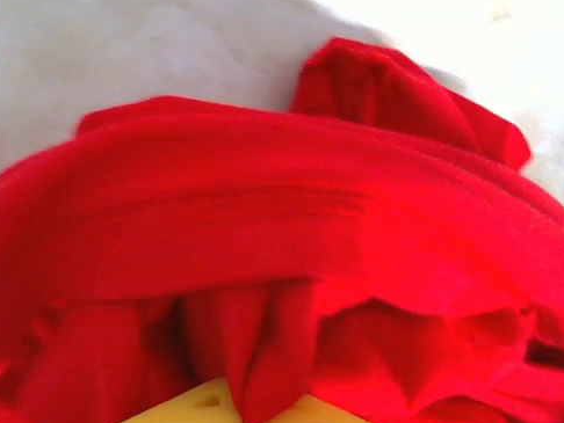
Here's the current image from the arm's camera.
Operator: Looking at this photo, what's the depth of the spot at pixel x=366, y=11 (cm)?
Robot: 20.7 centimeters.
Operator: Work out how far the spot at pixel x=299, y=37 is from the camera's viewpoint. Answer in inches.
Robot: 7.4 inches.
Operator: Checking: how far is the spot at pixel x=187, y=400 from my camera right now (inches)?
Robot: 3.1 inches.
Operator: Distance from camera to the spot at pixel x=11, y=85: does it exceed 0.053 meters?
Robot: Yes.
